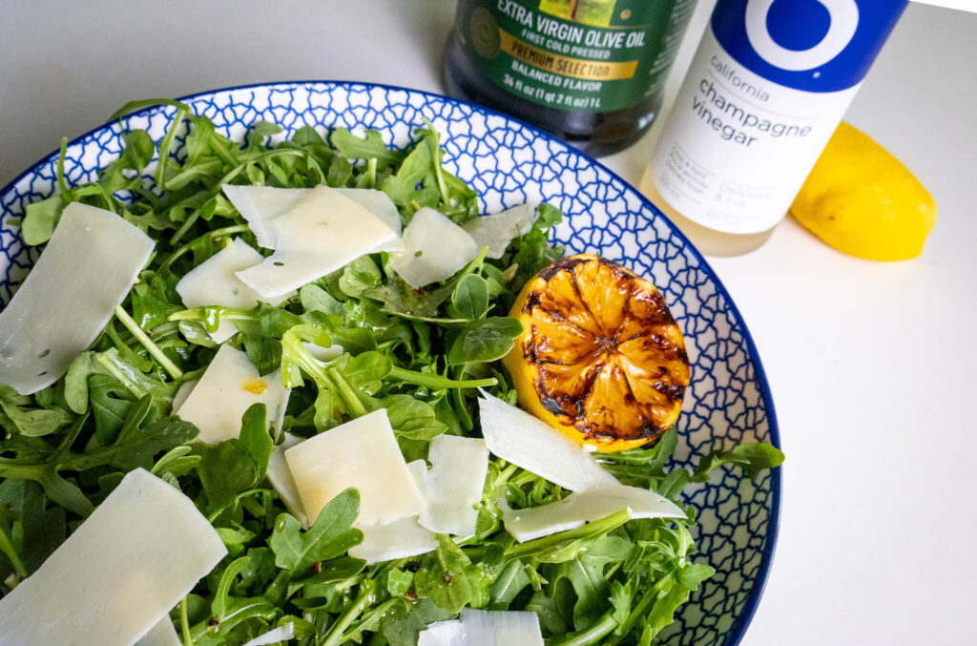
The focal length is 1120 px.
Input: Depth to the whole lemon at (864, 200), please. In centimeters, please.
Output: That's 46.8 centimeters.
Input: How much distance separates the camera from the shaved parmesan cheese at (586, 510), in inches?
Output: It's roughly 13.2 inches from the lens.
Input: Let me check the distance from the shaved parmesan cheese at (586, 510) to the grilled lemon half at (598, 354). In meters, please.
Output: Looks like 0.057 meters.
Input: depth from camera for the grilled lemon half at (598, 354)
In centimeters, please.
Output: Depth: 36.7 centimeters.
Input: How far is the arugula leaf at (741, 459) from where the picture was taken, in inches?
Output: Depth: 14.3 inches.
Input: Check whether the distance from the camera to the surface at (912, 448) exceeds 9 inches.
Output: yes
